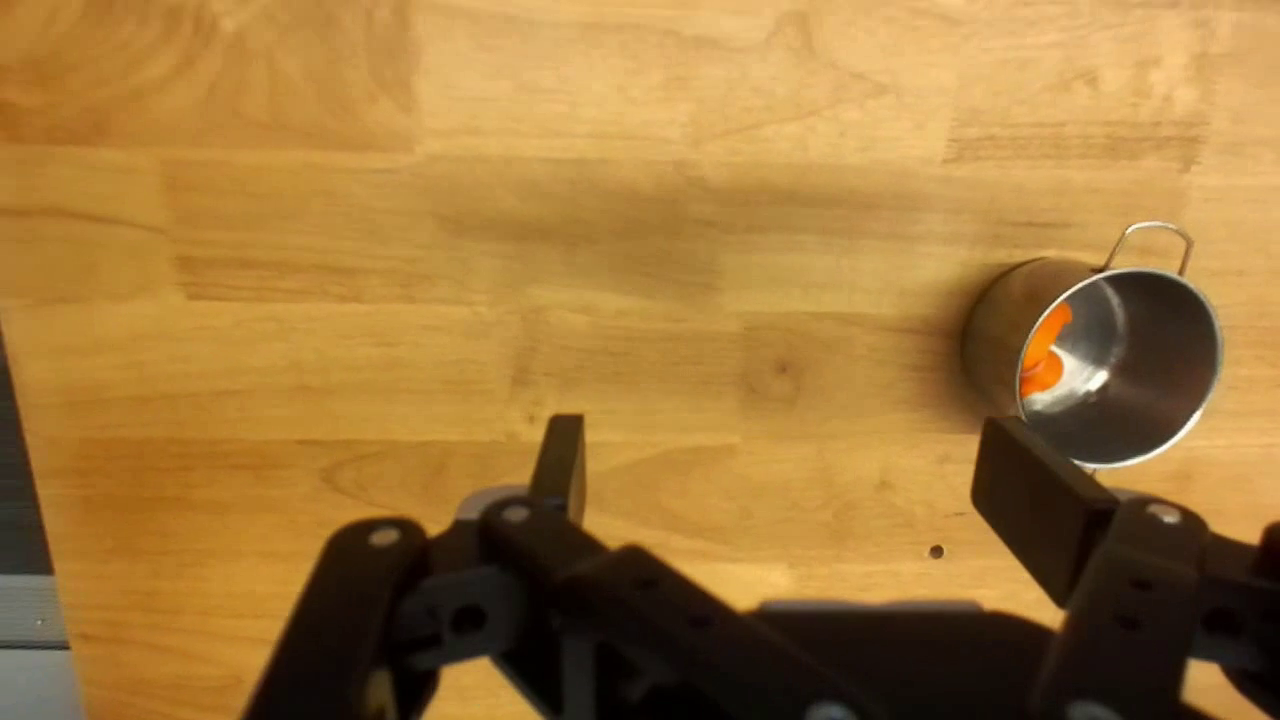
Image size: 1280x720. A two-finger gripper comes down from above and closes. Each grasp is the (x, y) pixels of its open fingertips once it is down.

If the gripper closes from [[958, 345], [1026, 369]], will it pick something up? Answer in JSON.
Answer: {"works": true}

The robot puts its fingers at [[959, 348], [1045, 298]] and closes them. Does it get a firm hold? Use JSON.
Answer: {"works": false, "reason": "finger_hits_object"}

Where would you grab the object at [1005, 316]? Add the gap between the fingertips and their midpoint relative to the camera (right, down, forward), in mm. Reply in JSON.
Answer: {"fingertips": [[982, 406], [1062, 242]], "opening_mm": 89, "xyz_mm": [189, -18, 367]}

